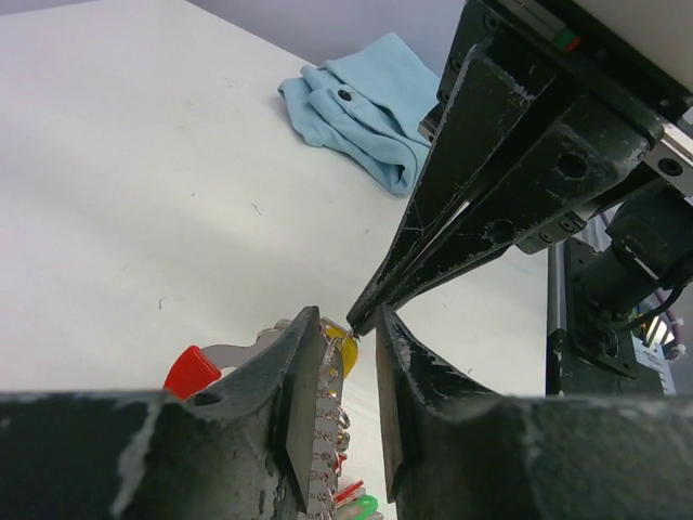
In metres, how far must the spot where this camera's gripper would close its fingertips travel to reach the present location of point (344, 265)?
0.239

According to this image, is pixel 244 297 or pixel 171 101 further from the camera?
pixel 171 101

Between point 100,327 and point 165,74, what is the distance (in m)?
0.365

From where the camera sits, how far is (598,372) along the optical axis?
15.67 inches

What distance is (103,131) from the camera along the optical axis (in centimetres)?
40.6

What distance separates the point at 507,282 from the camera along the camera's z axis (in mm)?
451

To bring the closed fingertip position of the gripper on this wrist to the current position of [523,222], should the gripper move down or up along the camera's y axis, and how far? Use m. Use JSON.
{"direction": "up", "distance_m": 0.030}

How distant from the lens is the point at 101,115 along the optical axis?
42.0cm

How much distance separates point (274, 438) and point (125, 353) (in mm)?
246

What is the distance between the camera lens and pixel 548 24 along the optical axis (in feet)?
0.349

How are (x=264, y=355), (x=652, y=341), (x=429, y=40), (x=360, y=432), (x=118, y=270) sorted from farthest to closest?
(x=429, y=40) → (x=652, y=341) → (x=118, y=270) → (x=360, y=432) → (x=264, y=355)

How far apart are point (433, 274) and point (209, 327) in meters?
0.205

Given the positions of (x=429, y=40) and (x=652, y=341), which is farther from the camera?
(x=429, y=40)

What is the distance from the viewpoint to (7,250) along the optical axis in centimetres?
29.1

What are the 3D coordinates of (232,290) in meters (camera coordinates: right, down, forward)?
(-0.094, 0.025, 0.330)

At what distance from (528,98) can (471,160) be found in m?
0.026

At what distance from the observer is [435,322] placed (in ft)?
1.239

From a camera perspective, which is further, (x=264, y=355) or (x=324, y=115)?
(x=324, y=115)

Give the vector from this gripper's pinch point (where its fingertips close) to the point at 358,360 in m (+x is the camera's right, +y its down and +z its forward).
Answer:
(0.007, 0.058, 0.175)

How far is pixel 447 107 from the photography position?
12.3 centimetres

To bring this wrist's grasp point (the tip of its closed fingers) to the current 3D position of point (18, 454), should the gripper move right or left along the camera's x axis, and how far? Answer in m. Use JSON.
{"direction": "left", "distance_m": 0.022}

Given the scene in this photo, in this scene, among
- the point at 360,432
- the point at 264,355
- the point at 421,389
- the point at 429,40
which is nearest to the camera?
the point at 421,389

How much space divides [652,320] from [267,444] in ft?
1.780

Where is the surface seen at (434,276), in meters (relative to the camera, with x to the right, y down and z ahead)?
(0.029, 0.006, 0.151)

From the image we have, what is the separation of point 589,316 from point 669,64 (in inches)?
15.62

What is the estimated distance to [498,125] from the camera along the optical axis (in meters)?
0.114

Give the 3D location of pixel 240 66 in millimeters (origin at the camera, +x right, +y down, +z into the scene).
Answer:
(-157, -269, 587)
